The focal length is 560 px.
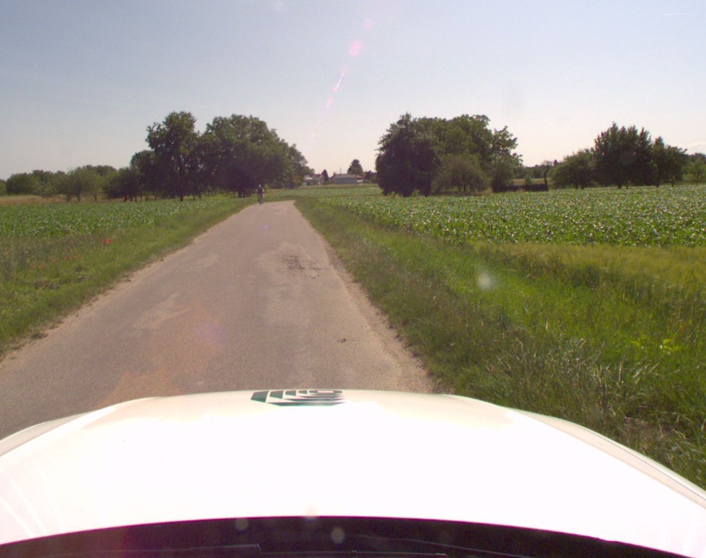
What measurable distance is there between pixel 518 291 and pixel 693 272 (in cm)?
292

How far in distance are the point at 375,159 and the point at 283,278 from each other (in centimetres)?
6172

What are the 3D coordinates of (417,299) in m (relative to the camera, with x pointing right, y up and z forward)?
(0.66, -0.19, 6.33)

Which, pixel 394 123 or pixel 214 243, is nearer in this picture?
pixel 214 243

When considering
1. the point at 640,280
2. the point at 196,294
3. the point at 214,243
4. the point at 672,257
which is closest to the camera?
the point at 640,280

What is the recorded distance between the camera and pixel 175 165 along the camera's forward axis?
75948 mm

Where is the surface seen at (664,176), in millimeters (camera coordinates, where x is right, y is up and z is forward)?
(42785, 14507, 81811)

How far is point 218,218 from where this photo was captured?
79.9 ft

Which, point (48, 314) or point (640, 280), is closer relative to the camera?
point (48, 314)

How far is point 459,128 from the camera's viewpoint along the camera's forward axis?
6909cm

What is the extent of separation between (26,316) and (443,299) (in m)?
4.63

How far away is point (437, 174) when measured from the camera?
232 ft

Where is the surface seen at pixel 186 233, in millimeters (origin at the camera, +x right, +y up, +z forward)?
(-5182, 1368, 16751)

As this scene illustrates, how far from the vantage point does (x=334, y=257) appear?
11266mm

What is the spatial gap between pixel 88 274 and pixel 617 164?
82668mm

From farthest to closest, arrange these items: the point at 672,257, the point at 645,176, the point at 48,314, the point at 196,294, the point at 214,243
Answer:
the point at 645,176 → the point at 214,243 → the point at 672,257 → the point at 196,294 → the point at 48,314

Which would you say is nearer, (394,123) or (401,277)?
(401,277)

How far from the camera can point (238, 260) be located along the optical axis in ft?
36.0

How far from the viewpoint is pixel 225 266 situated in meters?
10.2

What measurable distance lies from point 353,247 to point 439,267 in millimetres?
3382

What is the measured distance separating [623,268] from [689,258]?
3573 mm

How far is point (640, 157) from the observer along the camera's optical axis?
79.3 metres

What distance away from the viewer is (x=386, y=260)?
28.8 ft
